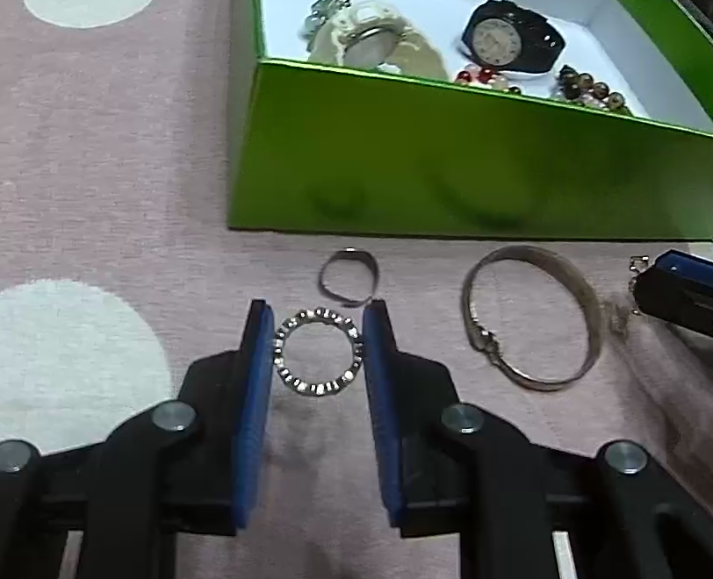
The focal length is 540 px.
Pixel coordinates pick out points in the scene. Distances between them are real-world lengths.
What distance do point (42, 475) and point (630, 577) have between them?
3.31 inches

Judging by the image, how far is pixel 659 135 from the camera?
17.0 centimetres

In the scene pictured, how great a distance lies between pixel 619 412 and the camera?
191mm

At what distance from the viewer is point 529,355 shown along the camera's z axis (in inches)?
7.57

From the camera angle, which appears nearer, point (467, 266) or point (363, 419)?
point (363, 419)

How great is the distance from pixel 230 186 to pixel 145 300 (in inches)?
1.91

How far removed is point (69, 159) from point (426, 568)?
18.3cm

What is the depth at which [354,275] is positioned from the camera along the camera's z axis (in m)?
0.188

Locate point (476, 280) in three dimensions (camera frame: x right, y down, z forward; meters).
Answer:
(0.046, -0.003, 0.203)

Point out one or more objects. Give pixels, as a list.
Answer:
- bangle (478,338)

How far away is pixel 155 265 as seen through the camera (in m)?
0.167

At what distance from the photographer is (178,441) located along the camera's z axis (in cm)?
7.8

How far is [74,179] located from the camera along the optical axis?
6.74 inches

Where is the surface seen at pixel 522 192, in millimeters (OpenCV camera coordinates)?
(60, -33, 186)

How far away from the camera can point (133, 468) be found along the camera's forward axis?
0.232ft

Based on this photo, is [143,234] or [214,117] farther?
[214,117]

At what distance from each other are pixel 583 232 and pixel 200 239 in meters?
0.159

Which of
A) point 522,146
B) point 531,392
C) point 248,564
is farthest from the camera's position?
point 531,392
